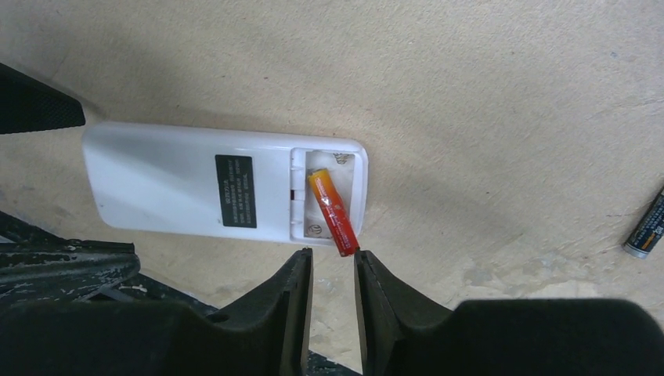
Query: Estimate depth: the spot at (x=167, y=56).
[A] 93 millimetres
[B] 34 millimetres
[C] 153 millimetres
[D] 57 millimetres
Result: [C]
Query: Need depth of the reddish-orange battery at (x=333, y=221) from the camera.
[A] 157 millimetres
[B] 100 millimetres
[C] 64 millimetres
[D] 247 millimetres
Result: [A]
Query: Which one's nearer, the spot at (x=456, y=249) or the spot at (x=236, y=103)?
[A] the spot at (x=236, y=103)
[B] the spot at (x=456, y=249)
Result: [A]
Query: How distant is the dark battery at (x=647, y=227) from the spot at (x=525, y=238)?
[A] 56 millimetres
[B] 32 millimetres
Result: [A]
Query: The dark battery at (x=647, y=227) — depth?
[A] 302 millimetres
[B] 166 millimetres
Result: [B]
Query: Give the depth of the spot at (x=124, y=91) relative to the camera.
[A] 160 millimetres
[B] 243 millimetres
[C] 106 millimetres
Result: [A]
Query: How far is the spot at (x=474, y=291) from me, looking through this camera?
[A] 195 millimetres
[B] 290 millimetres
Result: [A]
